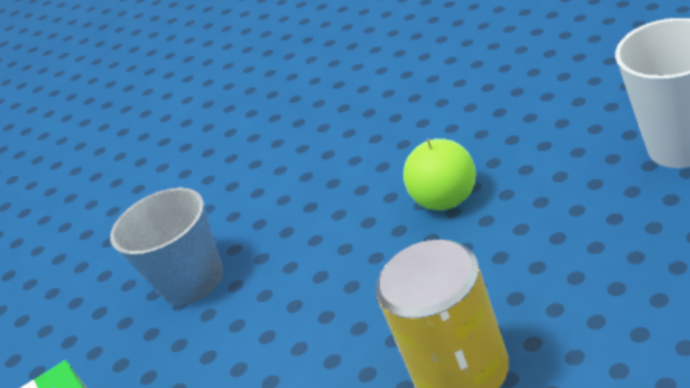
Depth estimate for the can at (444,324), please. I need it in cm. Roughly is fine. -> 66 cm
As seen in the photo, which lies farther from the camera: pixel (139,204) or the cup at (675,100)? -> pixel (139,204)
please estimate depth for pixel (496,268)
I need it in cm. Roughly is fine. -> 82 cm
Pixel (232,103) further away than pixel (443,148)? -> yes
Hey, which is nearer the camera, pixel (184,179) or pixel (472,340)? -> pixel (472,340)
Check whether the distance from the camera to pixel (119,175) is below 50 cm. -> no
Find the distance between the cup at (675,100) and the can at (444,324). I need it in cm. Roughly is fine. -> 29 cm
